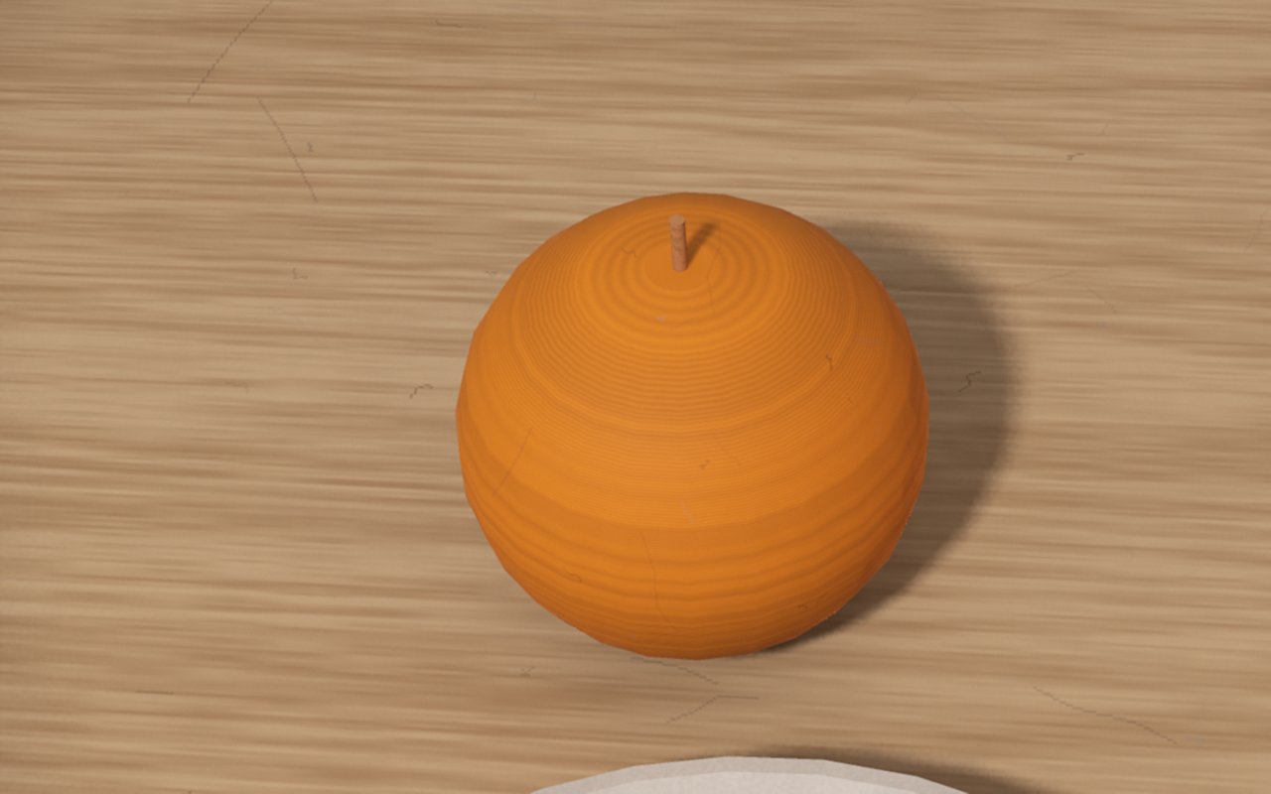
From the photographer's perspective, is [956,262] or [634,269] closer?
[634,269]

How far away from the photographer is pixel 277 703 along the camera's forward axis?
54.9cm

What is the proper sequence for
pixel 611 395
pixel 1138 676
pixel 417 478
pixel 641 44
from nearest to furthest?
1. pixel 611 395
2. pixel 1138 676
3. pixel 417 478
4. pixel 641 44

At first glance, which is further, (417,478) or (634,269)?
(417,478)

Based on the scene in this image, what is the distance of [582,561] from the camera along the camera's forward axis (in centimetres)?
51.0

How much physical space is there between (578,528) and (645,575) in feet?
0.043

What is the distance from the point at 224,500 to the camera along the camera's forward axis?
0.584 m

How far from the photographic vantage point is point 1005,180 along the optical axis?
632 millimetres

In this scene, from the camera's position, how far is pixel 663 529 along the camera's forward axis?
1.648 feet

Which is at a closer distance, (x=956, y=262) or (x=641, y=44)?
(x=956, y=262)

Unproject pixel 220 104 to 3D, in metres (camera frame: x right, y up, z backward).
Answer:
(-0.087, 0.061, -0.664)

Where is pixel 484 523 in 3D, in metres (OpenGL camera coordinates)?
(-0.025, -0.021, -0.527)

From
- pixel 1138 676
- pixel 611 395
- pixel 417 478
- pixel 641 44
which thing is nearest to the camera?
pixel 611 395

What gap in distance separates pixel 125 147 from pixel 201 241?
0.035m

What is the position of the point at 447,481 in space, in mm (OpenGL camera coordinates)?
(-35, -16, -584)

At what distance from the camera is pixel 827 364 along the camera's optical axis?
0.507 metres

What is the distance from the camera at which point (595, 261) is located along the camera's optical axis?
1.696 ft

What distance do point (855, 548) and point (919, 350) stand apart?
9.2cm

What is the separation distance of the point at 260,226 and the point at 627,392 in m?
0.157

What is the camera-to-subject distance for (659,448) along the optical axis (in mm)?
500

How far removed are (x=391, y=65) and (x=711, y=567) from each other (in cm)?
20.1

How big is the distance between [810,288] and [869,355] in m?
0.014

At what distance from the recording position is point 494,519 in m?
0.522
